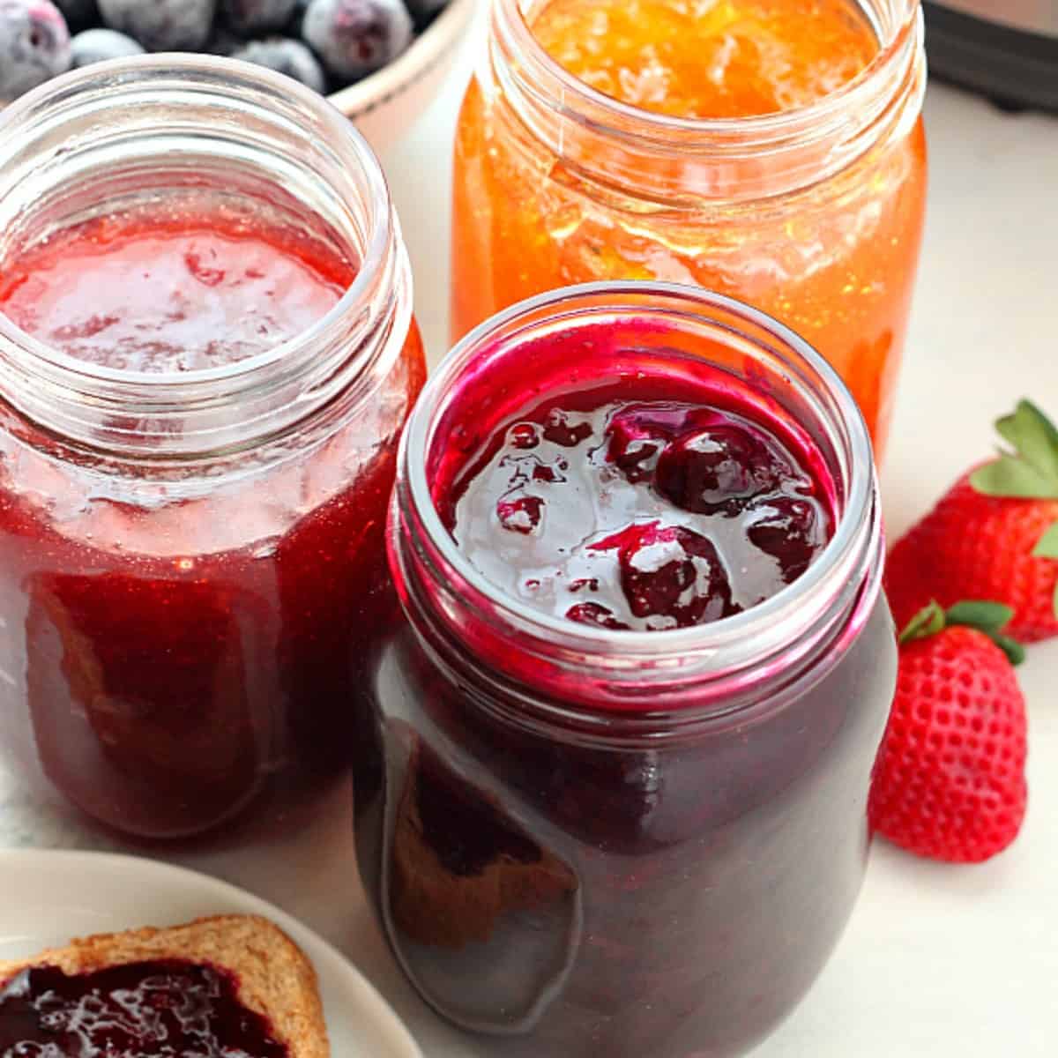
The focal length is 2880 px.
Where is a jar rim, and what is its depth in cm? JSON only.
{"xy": [647, 640], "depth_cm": 38.4}
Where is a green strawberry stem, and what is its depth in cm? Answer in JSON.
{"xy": [966, 619], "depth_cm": 51.7}
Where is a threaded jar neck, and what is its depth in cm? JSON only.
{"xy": [640, 655], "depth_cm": 38.6}
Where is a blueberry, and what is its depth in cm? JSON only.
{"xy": [670, 576], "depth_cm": 40.3}
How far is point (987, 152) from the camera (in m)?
0.62
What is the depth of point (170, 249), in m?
0.47
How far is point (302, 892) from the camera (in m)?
0.51
